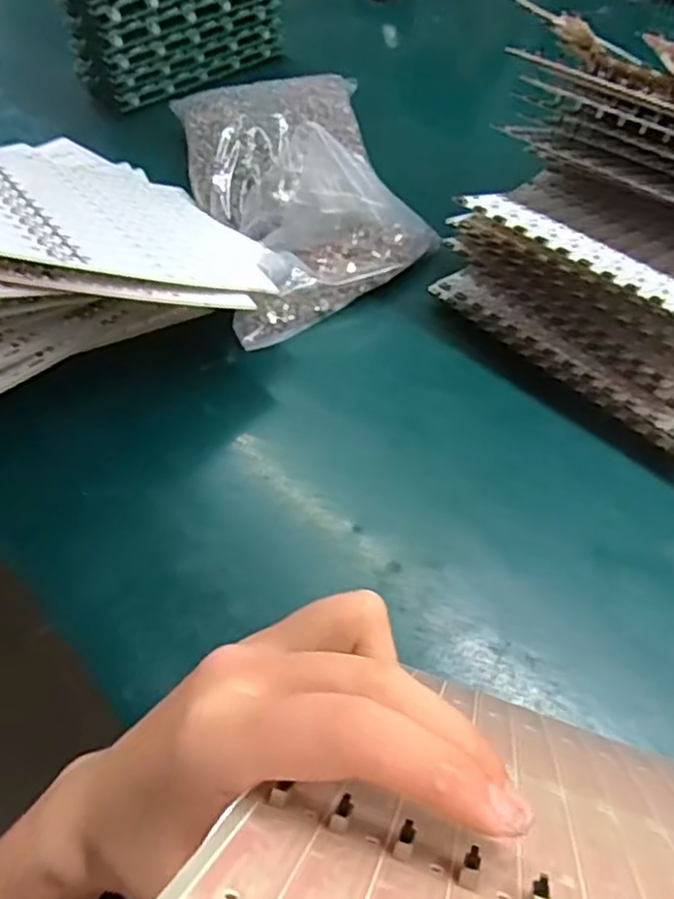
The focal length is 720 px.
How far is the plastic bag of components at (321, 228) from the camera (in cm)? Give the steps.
Opposite edges: (228, 86), (302, 332)
Real span ≈ 23.5 cm
Span in pixels = √((302 − 228)² + (332 − 86)²) = 257 px
Distance = focal length × real span / span in pixels = 720 × 23.5 / 257 = 65.8 cm
